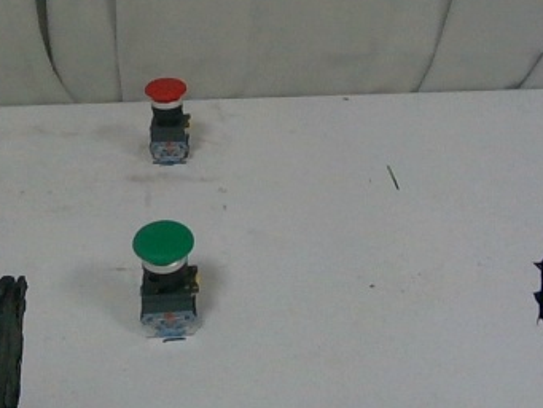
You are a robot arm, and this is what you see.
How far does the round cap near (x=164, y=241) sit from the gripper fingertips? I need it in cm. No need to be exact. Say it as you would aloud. Thirty centimetres
